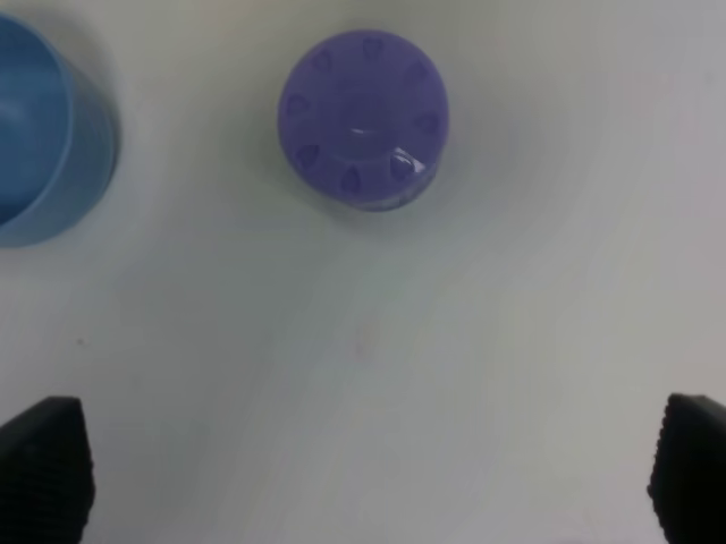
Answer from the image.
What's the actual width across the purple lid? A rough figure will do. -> 7 cm
